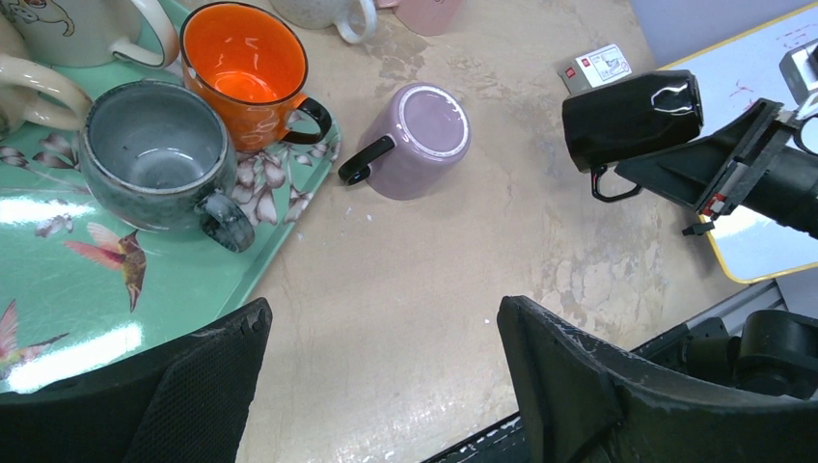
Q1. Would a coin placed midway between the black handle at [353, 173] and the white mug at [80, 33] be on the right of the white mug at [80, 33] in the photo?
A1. yes

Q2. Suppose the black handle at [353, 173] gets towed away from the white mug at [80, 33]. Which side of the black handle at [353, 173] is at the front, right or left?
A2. right

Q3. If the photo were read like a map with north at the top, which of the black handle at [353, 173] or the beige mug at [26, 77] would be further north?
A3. the beige mug

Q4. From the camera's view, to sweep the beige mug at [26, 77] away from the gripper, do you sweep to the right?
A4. no

